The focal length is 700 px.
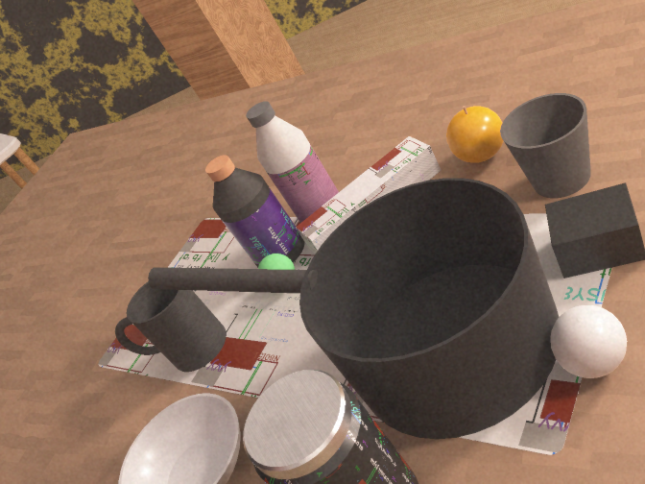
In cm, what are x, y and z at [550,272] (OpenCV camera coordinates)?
(21.3, 2.8, 64.4)

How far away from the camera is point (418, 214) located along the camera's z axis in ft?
2.170

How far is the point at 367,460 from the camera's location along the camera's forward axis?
0.477 metres

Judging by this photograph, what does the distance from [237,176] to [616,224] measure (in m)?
0.403

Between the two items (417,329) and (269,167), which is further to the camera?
(269,167)

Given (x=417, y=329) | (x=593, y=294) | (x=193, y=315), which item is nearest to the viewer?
(x=593, y=294)

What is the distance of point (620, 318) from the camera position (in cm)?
57.5

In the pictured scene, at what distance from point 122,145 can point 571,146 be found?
94.4cm

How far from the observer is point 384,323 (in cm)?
69.3

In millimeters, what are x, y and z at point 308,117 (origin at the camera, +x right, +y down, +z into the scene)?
(-22, -194, 1088)

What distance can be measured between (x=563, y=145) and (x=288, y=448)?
15.35 inches

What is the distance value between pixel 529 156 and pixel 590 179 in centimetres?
8.5

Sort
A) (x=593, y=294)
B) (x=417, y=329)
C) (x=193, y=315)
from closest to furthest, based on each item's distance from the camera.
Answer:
(x=593, y=294)
(x=417, y=329)
(x=193, y=315)

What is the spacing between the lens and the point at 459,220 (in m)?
0.654

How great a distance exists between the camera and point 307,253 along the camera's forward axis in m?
0.841

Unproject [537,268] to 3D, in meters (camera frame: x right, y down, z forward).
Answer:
(0.169, 0.021, 0.543)

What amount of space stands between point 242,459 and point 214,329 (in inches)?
6.61

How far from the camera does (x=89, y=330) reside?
944mm

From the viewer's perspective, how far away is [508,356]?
52.3cm

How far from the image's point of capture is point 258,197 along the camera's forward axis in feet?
2.583

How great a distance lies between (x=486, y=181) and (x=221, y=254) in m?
0.360
